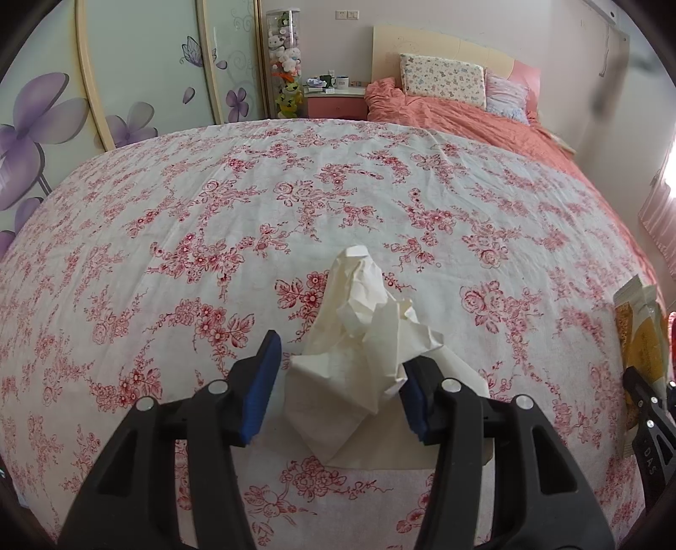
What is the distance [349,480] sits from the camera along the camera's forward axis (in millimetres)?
86

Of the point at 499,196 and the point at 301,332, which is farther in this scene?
the point at 499,196

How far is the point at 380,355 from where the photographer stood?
8.0cm

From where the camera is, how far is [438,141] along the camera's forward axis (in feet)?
0.948

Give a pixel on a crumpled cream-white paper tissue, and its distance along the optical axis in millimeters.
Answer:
[363, 339], 86 millimeters

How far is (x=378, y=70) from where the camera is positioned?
57.80 inches

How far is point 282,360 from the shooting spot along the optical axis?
0.122 metres

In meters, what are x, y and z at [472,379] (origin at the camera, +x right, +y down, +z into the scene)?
(0.051, 0.038, 0.082)

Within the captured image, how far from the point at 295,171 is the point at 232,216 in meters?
0.079

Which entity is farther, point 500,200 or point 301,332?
point 500,200

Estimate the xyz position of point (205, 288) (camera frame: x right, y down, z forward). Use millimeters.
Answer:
(-81, 7, 147)

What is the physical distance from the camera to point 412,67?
52.03 inches

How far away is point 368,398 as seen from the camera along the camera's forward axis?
78mm

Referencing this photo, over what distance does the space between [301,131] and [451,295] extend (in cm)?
28.0

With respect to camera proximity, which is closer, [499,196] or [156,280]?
[156,280]

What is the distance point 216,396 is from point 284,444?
0.162ft

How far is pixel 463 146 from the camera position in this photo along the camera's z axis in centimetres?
29.1

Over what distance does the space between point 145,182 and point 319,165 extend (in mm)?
220

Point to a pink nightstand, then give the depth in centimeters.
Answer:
(336, 102), 149.1 centimeters
